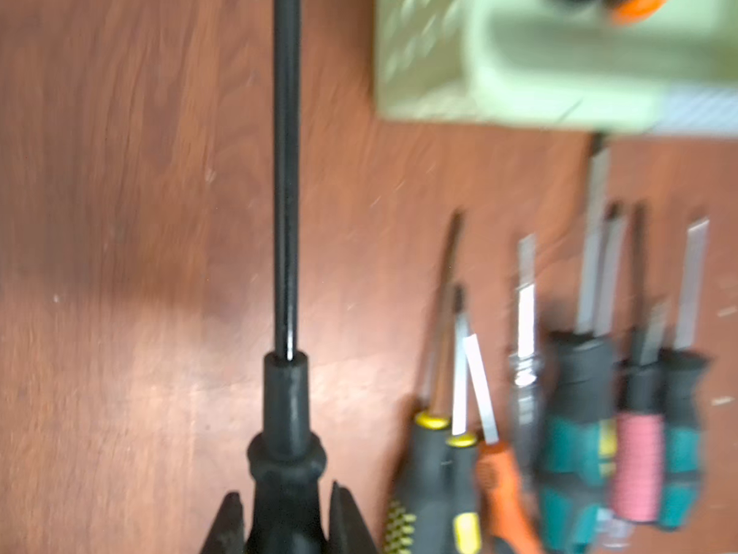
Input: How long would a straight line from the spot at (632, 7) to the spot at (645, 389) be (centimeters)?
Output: 17.8
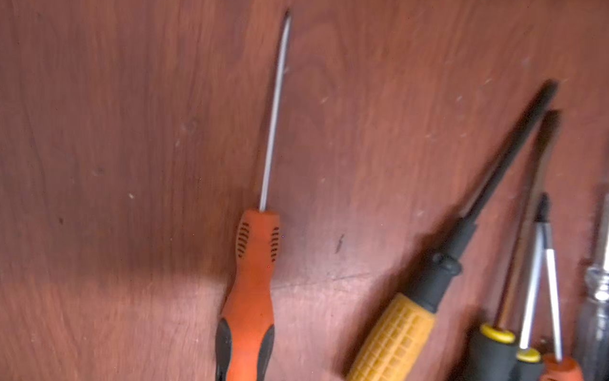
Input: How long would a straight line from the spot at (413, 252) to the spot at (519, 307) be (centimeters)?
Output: 6.8
